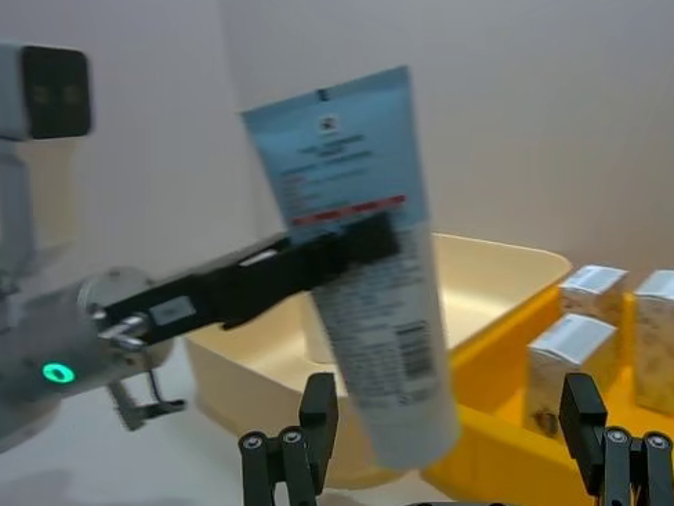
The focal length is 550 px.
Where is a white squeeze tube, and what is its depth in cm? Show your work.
Position in the image: (336, 147)
Endpoints: (324, 88), (431, 461)
Apparent size = sqrt((431 - 324)**2 + (461 - 88)**2) = 388 px
True size ~ 17.3 cm
Distance = focal length * true size / apparent size = 550 * 17.3 / 388 = 24.5 cm
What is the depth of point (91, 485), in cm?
40.5
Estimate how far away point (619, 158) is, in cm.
51.7
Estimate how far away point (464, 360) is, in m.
0.401
